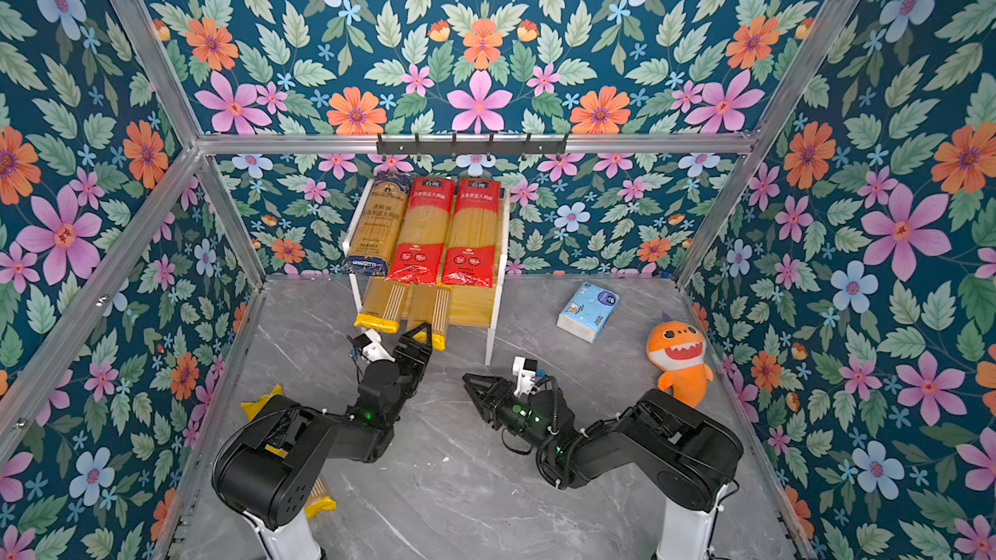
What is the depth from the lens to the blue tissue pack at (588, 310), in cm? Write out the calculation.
Opposite edges: (570, 299), (607, 322)
Physical size ~ 10.3 cm
Apparent size = sqrt((607 - 570)**2 + (322 - 299)**2) = 44 px
Focal length ~ 440 px
Distance from the camera = focal length * physical size / apparent size = 440 * 10.3 / 44 = 103.0 cm
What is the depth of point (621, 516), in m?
0.842
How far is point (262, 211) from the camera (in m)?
1.106
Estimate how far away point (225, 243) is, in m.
1.132
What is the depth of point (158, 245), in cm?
87.6
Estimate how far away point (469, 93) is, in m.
0.879
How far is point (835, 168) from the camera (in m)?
0.778
